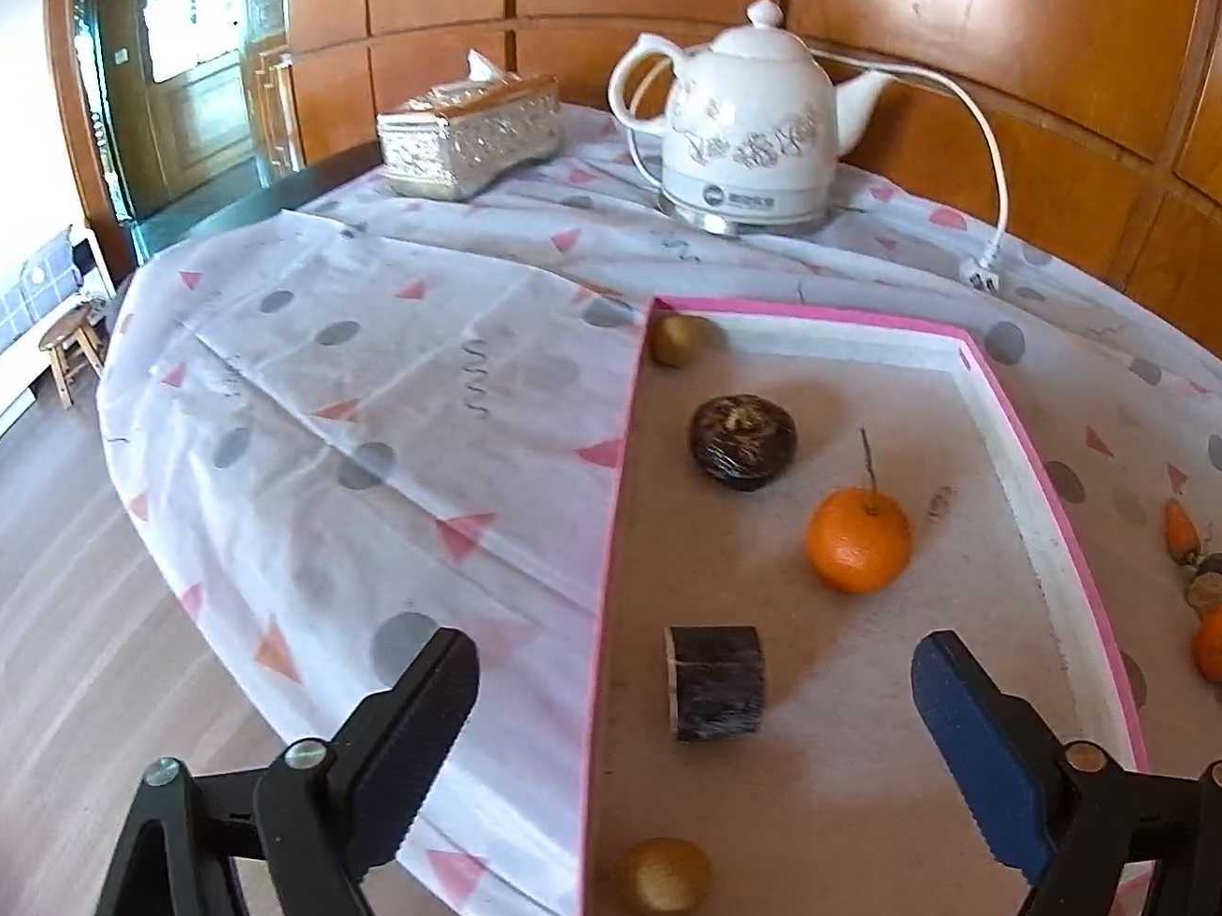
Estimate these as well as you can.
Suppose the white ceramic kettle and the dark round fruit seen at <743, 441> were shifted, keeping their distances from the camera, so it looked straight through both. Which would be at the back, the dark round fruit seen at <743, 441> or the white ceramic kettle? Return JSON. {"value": "the white ceramic kettle"}
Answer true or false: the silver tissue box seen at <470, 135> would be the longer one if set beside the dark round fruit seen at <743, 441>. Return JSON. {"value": "true"}
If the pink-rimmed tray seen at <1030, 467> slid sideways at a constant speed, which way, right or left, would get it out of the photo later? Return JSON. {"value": "left"}
